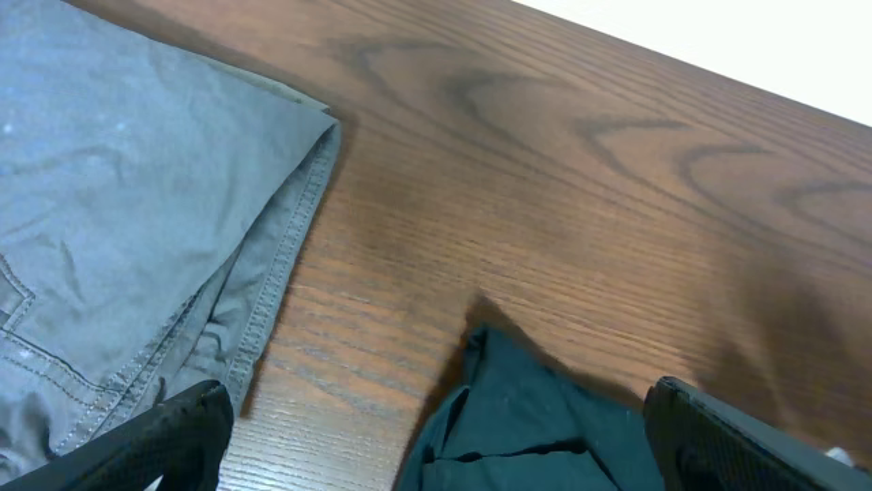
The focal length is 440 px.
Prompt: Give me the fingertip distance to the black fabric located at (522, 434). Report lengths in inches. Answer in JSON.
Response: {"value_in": 9.1}

